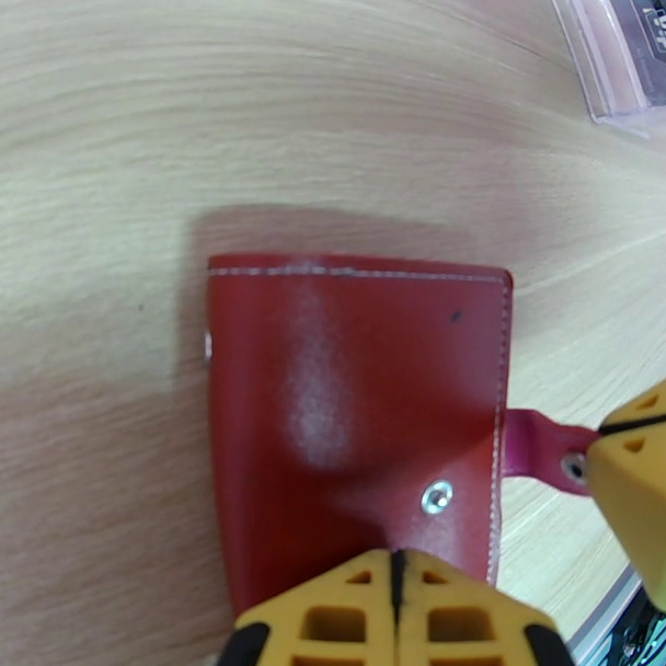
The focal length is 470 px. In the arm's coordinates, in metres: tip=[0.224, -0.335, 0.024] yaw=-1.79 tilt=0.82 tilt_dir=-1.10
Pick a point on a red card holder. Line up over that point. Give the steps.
Red card holder: at (358, 368)
Going straight down, the gripper lands at: (348, 542)
Offset right in the picture ≈ -0.009 m (measured in the arm's xy plane; from this camera angle, the point appears right of the landing spot)
Offset up in the picture ≈ 0.044 m
Picture right, in the arm's axes = (cos(yaw), sin(yaw)) = (cos(-1.79), sin(-1.79)) = (-0.217, -0.976)
Picture up, in the arm's axes = (-sin(yaw), cos(yaw)) = (0.976, -0.217)
Move = offset right × picture right + offset up × picture up = -0.009 × (-0.217, -0.976) + 0.044 × (0.976, -0.217) = (0.045, -0.001) m
Target = tip + move = (0.224, -0.335) + (0.045, -0.001) = (0.269, -0.336) m
Distance to move = √(0.045² + (-0.001)²) = 0.045 m
Lined up before the move (within 0.02 m)? 0.045 ≥ 0.02, so no
